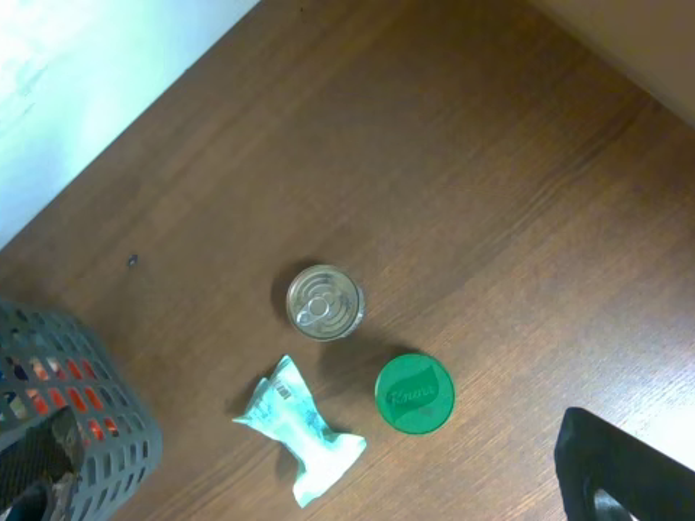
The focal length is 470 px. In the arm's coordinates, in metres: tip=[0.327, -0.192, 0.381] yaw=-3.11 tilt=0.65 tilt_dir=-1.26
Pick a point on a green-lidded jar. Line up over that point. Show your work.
Green-lidded jar: at (414, 390)
Where the gripper would land: (400, 370)
Gap right in the image ≈ 0.012 m
Gap up in the image ≈ -0.015 m
Image right, in the arm's axes = (cos(yaw), sin(yaw)) = (cos(-3.11), sin(-3.11)) = (-1.000, -0.032)
Image up, in the arm's axes = (-sin(yaw), cos(yaw)) = (0.032, -1.000)
Move = gap right × image right + gap up × image up = 0.012 × (-1.000, -0.032) + (-0.015) × (0.032, -1.000) = (-0.012, 0.015) m
Goal = tip + move = (0.327, -0.192) + (-0.012, 0.015) = (0.315, -0.177) m
Length of the move = √((-0.012)² + 0.015²) = 0.019 m
Lined up already (within 0.02 m)? 0.019 < 0.02, so yes
